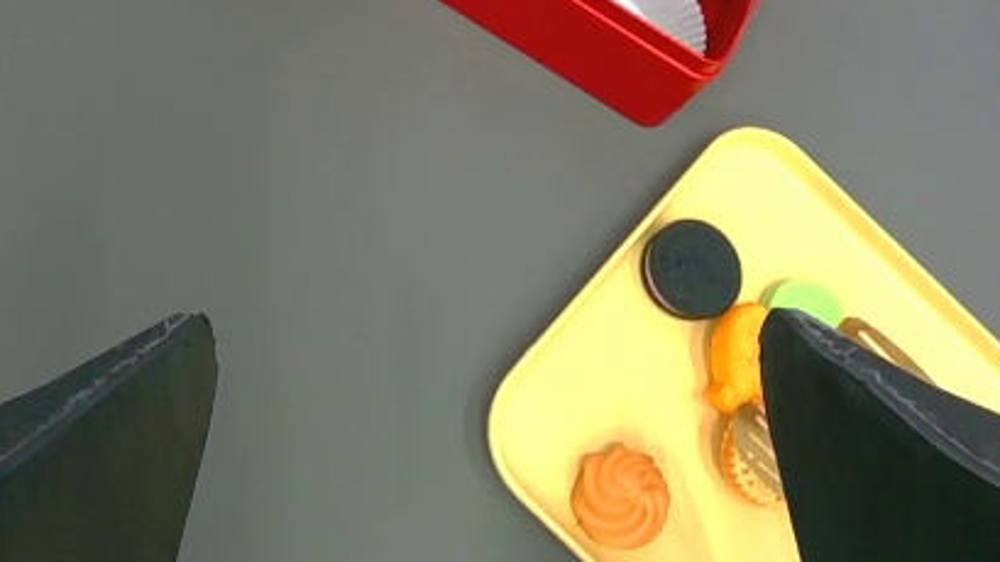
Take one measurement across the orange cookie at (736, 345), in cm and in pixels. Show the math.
Real span ≈ 4.7 cm
Edge pixels: (733, 414), (739, 304)
Span in pixels = √((739 - 733)² + (414 - 304)²) = 110 px
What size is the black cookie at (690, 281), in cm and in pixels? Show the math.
Real span ≈ 4.5 cm
Edge pixels: (690, 221), (690, 318)
Span in pixels = 318 - 221 = 97 px
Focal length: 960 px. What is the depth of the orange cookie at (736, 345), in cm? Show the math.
Distance from the camera = focal length · real span / span in pixels = 960 · 4.7 / 110 = 41.0 cm
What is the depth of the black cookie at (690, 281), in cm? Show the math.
Distance from the camera = focal length · real span / span in pixels = 960 · 4.5 / 97 = 44.5 cm
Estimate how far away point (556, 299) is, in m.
0.417
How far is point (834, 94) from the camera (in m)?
0.499
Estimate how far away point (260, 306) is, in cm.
37.9
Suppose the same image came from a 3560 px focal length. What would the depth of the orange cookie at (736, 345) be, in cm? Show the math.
Distance from the camera = focal length · real span / span in pixels = 3560 · 4.7 / 110 = 152.1 cm
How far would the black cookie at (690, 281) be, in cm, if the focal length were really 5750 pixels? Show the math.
Distance from the camera = focal length · real span / span in pixels = 5750 · 4.5 / 97 = 266.8 cm
